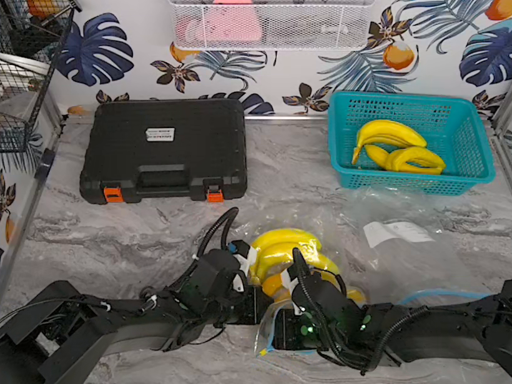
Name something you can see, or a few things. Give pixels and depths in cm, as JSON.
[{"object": "single yellow banana", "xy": [411, 158], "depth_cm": 105.4}, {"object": "yellow banana bunch in held bag", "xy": [384, 132], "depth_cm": 110.7}, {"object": "black plastic tool case", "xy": [170, 151], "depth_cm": 108.2}, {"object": "black wire basket", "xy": [7, 52], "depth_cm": 82.4}, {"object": "teal plastic basket", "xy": [451, 128], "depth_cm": 116.9}]
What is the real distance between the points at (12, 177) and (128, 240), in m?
0.318
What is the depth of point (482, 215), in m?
1.057
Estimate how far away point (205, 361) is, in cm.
85.6
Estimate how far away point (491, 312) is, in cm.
50.9
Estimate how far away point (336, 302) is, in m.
0.691
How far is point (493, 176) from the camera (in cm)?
99.9
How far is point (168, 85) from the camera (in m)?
1.205
